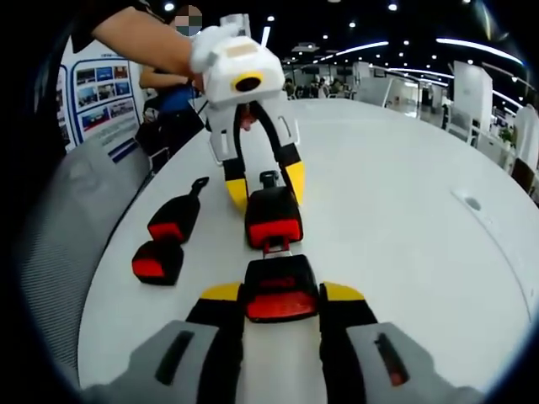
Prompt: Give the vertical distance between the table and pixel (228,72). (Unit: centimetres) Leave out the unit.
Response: 15.2

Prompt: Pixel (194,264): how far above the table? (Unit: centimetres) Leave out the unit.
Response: 0.0

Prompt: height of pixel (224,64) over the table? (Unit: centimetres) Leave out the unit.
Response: 16.1

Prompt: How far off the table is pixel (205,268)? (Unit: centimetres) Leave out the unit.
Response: 0.0

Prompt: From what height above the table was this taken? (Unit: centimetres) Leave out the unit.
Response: 13.4

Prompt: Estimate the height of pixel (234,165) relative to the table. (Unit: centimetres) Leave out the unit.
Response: 6.1

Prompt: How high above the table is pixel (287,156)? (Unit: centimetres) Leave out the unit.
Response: 5.8

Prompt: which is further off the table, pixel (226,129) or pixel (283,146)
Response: pixel (226,129)

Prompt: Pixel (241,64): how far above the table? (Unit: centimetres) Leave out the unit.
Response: 15.7

